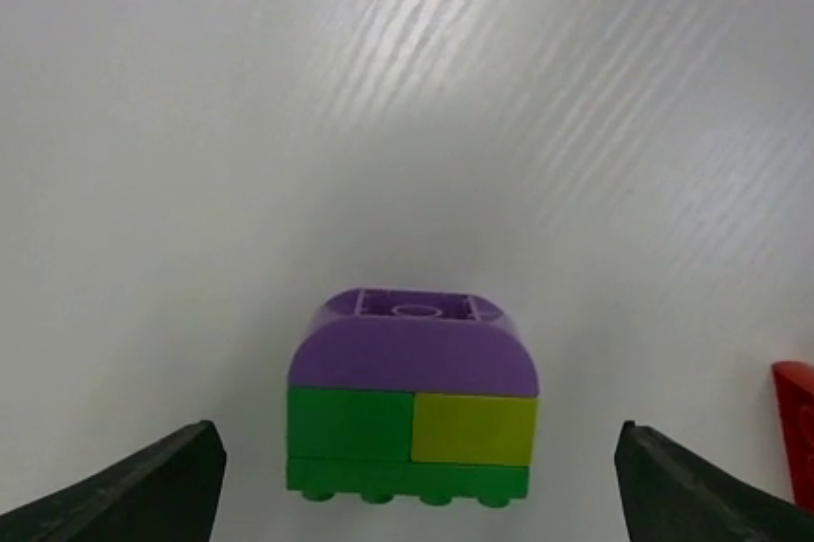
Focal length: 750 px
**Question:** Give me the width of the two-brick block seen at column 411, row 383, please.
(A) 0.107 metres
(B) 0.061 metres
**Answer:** B

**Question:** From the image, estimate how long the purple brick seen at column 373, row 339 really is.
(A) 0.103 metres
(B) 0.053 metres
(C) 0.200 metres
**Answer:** B

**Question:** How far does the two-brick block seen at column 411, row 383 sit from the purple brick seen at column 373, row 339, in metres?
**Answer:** 0.015 metres.

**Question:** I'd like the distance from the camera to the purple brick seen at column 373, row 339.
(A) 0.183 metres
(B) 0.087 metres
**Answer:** A

